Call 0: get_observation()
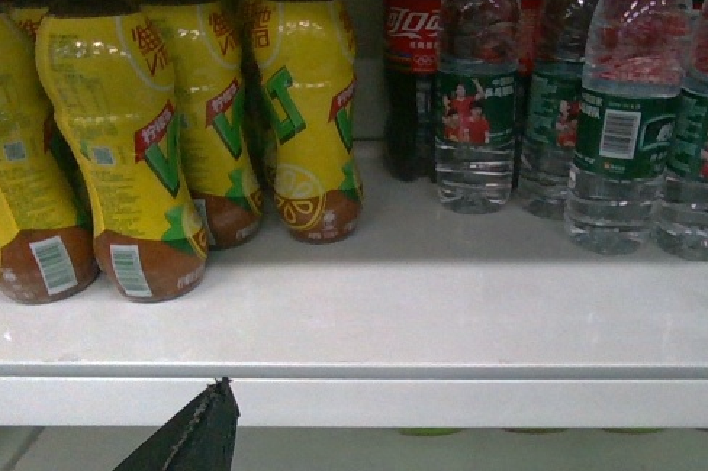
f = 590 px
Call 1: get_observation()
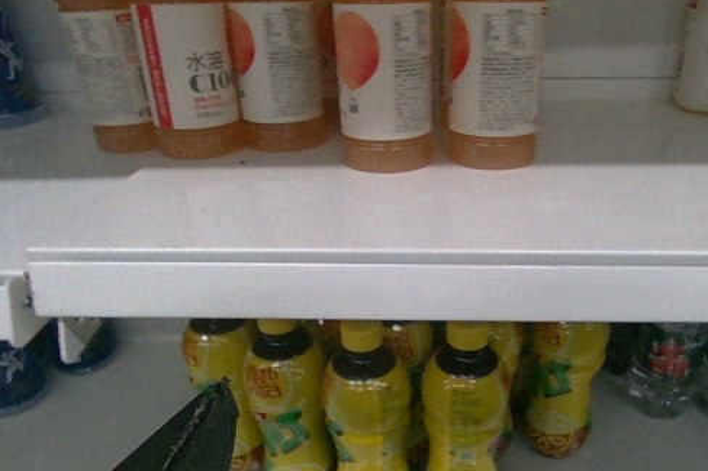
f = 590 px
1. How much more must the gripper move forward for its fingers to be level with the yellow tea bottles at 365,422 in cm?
23.3
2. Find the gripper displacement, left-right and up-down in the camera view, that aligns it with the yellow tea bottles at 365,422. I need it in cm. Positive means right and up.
-4.6, -23.6
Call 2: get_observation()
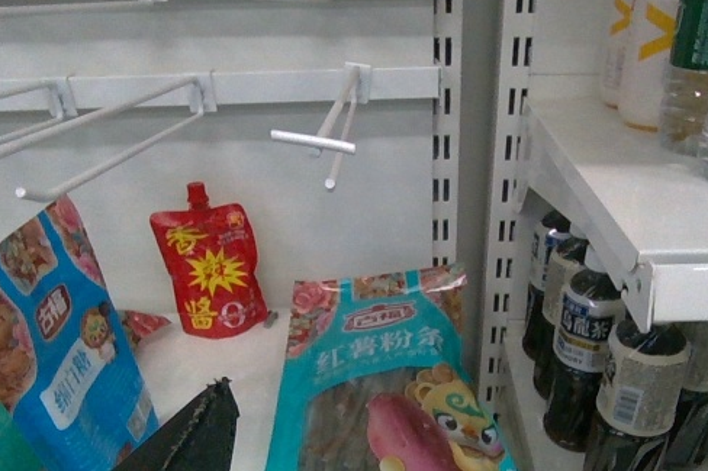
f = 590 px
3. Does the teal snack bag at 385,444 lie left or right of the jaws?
left
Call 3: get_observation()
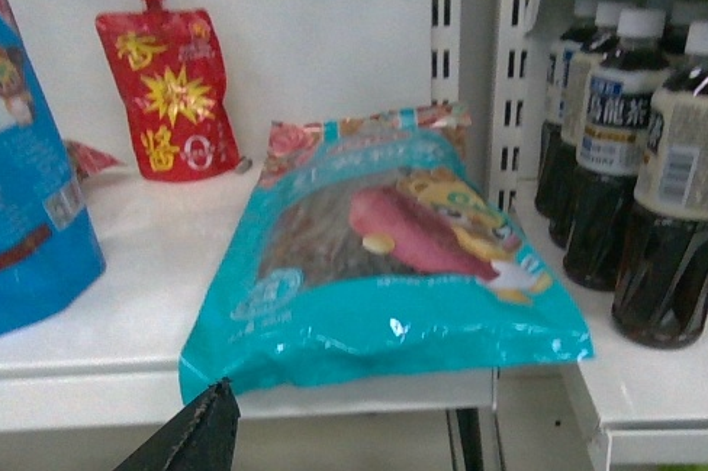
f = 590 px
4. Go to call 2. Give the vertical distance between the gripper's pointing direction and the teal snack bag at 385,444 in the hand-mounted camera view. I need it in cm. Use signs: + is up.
-26.7
